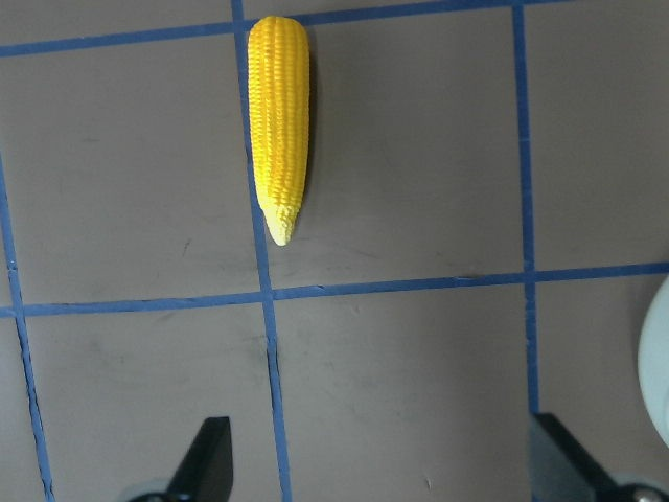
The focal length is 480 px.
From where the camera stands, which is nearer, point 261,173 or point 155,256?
point 261,173

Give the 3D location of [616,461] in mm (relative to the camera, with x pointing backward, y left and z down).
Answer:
(-454, -261, 200)

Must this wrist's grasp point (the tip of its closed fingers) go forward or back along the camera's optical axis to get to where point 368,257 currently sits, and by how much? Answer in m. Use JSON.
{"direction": "forward", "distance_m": 0.283}

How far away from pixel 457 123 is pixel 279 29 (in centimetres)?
16.9

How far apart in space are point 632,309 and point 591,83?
20.4 centimetres

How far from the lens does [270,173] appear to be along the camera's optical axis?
0.400m

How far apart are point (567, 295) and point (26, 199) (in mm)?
507

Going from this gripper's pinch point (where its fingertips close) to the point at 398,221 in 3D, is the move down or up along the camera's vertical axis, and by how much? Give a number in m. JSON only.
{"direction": "up", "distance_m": 0.085}

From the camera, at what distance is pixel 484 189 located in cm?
43.1

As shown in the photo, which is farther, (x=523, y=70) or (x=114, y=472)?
(x=114, y=472)

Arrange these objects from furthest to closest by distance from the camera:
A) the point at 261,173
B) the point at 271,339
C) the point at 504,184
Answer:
the point at 271,339 → the point at 504,184 → the point at 261,173

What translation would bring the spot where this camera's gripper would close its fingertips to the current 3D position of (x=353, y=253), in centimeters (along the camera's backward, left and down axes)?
(-28.3, -0.2, -5.5)

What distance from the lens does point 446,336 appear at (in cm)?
44.8

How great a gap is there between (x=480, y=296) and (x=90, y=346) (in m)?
0.373

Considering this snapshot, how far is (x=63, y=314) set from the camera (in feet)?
1.520

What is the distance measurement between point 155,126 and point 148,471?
33.5 cm

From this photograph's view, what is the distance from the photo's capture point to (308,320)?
45.3 centimetres

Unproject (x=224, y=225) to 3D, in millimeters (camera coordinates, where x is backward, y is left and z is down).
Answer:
(-447, 106, -23)

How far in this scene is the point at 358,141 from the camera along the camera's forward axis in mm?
432

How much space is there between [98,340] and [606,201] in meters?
0.487

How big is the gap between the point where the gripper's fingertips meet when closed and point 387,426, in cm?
32.2

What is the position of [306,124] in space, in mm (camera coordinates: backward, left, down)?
(-406, 27, -105)

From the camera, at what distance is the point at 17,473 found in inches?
19.15

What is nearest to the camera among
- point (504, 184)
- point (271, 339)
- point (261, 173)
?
point (261, 173)

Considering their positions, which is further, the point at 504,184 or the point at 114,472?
the point at 114,472

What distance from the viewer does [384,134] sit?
0.430 m

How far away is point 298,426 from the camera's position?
465mm
